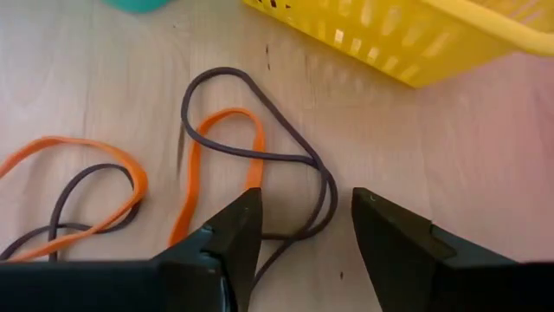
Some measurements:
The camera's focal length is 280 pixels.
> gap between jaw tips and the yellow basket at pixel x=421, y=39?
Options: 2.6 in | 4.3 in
2.6 in
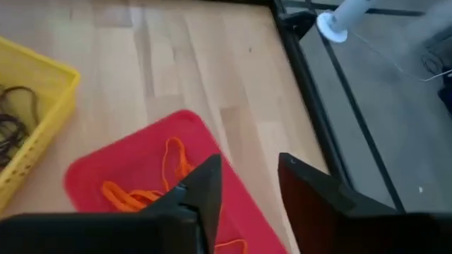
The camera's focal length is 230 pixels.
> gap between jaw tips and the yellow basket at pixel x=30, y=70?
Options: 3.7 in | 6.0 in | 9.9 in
9.9 in
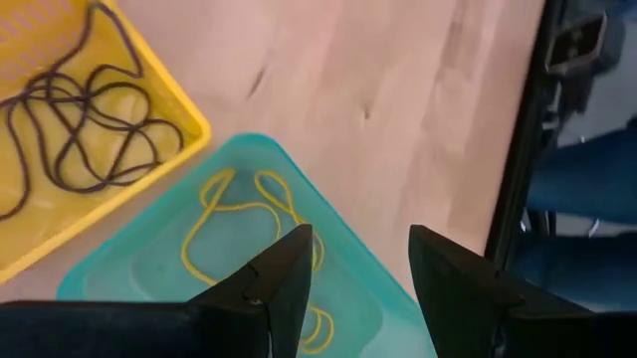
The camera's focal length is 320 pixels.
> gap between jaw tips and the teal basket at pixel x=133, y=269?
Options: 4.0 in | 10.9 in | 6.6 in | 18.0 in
6.6 in
